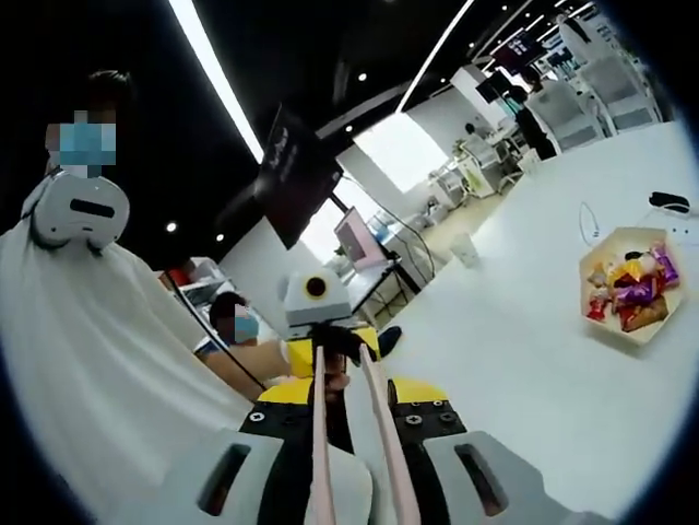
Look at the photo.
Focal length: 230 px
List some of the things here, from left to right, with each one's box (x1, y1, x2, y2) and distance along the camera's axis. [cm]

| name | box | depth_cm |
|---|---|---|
| black wall-mounted television | [254, 107, 343, 249] | 72.9 |
| computer monitor | [334, 208, 387, 271] | 91.4 |

